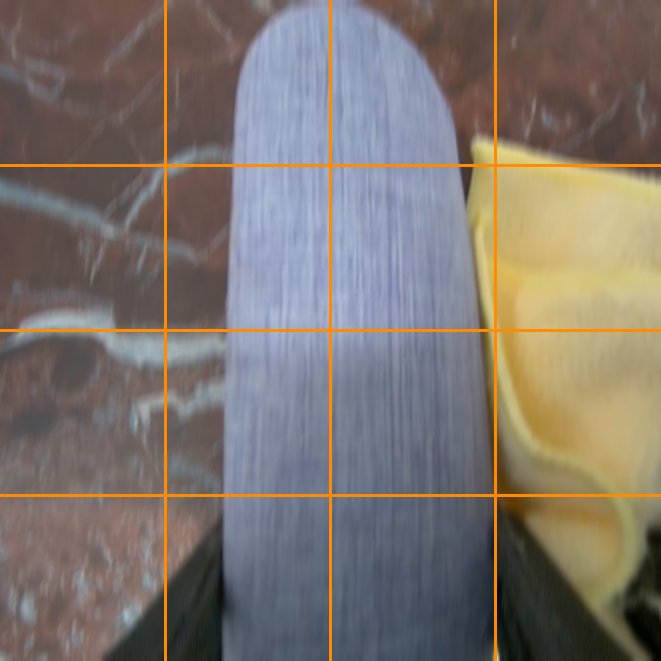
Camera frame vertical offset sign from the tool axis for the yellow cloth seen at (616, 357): Up
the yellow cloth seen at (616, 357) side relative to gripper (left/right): Right
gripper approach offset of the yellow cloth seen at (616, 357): 10 millimetres
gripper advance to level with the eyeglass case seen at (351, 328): 6 millimetres
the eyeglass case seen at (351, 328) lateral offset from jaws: 4 millimetres to the left
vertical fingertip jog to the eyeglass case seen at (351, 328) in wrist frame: 50 millimetres up
